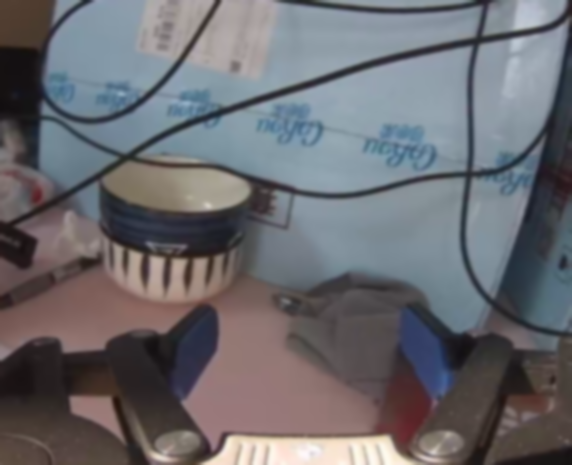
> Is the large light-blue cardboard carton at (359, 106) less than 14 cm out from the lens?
no
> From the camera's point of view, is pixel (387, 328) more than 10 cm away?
yes
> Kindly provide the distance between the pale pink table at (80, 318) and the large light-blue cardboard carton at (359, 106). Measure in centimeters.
roughly 24.6 cm
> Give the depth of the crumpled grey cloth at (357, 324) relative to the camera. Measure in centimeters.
roughly 28.6 cm
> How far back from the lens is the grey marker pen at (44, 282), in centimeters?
roughly 29.4 cm
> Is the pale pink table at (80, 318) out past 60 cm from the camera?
no
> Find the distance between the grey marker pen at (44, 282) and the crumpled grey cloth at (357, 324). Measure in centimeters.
roughly 22.3 cm
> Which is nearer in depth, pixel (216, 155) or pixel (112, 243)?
pixel (112, 243)
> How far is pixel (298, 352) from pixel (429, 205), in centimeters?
roughly 14.0 cm
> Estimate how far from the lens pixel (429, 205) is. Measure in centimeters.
roughly 31.6 cm
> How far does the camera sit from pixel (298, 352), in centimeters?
roughly 29.1 cm
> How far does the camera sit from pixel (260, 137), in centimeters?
roughly 35.0 cm
